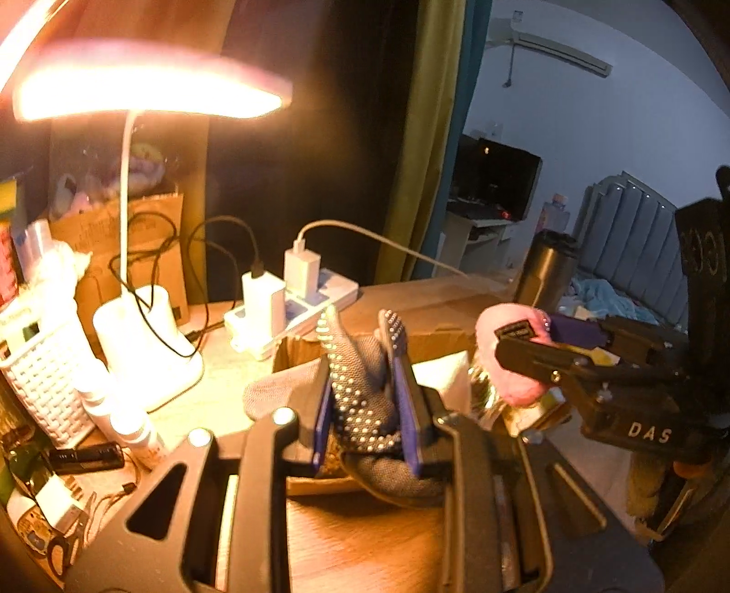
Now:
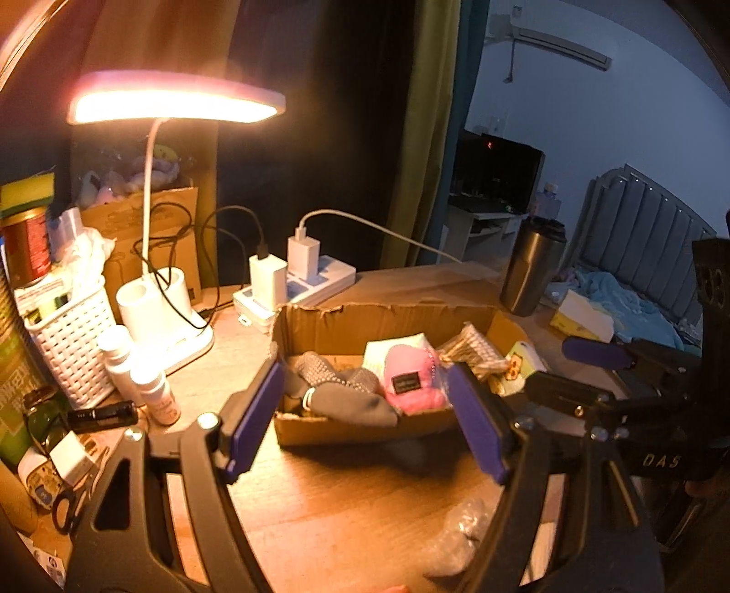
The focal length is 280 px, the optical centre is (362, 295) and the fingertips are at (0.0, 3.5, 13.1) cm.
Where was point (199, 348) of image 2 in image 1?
[187, 379]
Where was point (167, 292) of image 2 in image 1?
[148, 316]
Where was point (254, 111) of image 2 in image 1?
[255, 106]
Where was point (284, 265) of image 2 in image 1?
[282, 286]
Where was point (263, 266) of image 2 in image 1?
[259, 286]
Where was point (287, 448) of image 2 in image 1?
[294, 498]
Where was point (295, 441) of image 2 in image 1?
[303, 494]
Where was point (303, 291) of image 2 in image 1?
[302, 311]
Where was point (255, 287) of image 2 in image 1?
[249, 307]
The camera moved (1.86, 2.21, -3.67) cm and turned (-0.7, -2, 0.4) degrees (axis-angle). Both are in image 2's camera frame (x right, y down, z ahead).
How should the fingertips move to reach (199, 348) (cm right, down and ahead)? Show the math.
Same point in image 1: (187, 379)
Lens distortion: too large to triangulate
Depth by eye ≈ 27.0 cm
Right of the camera ≈ -18.3 cm
Down from the camera ≈ 6.0 cm
From the fingertips = (right, down, depth) − fingertips = (-18.3, 6.0, 27.0) − (0.0, 3.5, 13.1) = (-18.3, 2.5, 13.9) cm
If I closed now, would that point be between the fingertips? no
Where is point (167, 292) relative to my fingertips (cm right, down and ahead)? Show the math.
Same point in image 1: (148, 316)
Lens distortion: too large to triangulate
Depth by eye ≈ 25.3 cm
Right of the camera ≈ -21.5 cm
Down from the camera ≈ -0.3 cm
From the fingertips = (right, down, depth) − fingertips = (-21.5, -0.3, 25.3) − (0.0, 3.5, 13.1) = (-21.5, -3.8, 12.2) cm
If I closed now, would that point be between the fingertips? no
